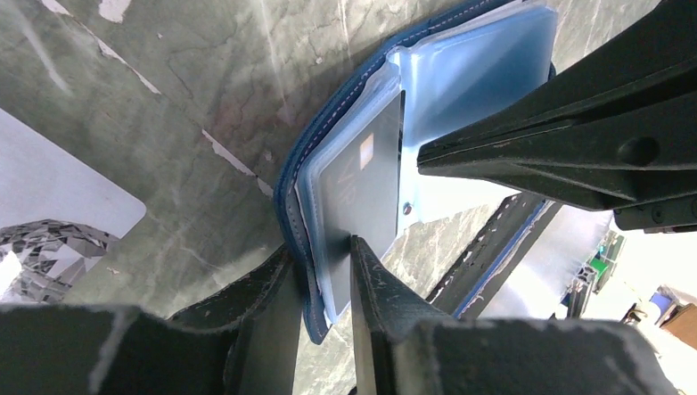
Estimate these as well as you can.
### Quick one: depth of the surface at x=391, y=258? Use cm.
22.2 cm

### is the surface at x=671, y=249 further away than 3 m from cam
no

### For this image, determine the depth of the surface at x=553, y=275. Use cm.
55.6 cm

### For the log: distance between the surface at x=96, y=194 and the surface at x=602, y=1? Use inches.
11.9 in

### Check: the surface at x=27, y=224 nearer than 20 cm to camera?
yes

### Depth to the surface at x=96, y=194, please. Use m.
0.092 m

